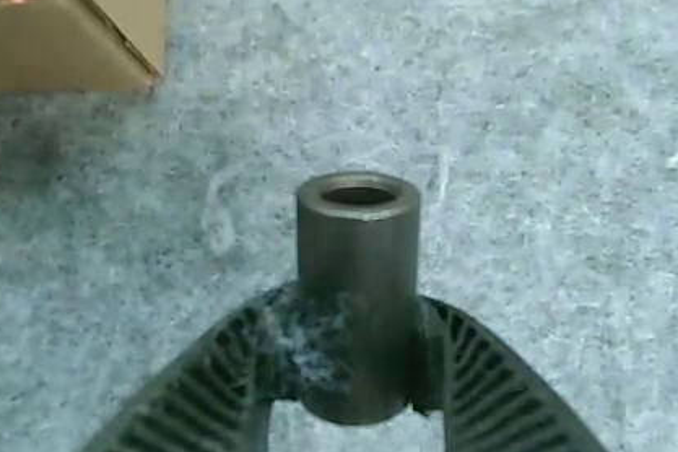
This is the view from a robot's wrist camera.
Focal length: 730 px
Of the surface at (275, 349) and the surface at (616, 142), the surface at (616, 142) is lower.
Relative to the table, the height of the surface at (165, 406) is 3.0 inches.
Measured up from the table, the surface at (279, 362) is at 2.3 inches.
